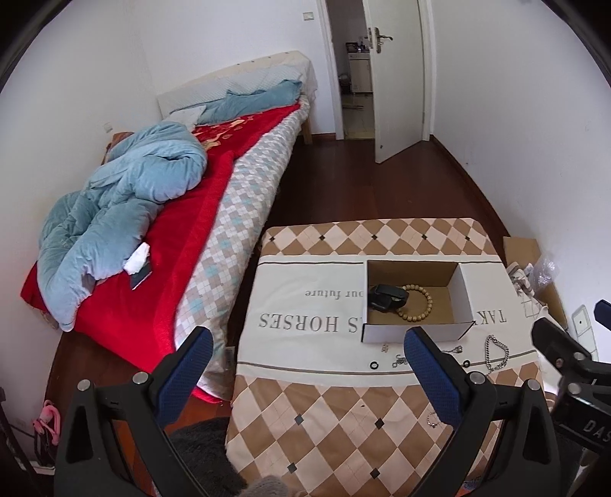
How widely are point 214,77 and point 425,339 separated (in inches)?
95.76

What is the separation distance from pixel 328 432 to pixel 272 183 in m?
0.77

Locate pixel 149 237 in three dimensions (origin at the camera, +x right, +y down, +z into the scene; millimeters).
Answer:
(-468, -66, 579)

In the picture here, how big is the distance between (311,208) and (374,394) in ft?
3.89

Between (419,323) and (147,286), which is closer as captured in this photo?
(419,323)

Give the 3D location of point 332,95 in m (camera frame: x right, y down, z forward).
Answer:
(0.224, -1.477, 1.726)

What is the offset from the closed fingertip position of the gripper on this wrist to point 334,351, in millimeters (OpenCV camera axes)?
(45, 118, 236)

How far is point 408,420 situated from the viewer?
0.879 feet

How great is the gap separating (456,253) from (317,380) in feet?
1.32

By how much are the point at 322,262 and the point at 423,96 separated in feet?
6.90

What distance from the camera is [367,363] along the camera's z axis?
0.34 m

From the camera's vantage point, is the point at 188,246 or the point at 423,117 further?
the point at 423,117

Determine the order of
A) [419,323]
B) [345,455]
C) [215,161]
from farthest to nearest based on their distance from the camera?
[215,161] > [419,323] > [345,455]

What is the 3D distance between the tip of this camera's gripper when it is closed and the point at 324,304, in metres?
0.30

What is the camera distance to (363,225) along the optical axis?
55.5 cm

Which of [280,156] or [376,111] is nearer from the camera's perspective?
[280,156]

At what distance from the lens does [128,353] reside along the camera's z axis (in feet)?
1.58

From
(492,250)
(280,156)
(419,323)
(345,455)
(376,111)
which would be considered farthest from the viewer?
(376,111)

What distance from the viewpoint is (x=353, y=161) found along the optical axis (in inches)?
68.00

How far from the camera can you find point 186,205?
65.6 centimetres

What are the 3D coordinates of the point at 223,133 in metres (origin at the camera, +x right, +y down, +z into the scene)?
(-0.526, -0.789, 1.259)

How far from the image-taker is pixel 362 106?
9.902ft

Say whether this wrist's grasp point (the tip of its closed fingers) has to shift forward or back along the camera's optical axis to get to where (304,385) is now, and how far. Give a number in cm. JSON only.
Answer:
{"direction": "forward", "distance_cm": 20.3}

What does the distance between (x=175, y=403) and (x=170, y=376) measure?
11mm

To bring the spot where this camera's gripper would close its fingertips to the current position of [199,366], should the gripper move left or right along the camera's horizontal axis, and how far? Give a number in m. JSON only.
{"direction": "left", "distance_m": 0.048}

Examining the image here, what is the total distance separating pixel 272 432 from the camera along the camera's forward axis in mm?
286

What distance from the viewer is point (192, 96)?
5.446ft
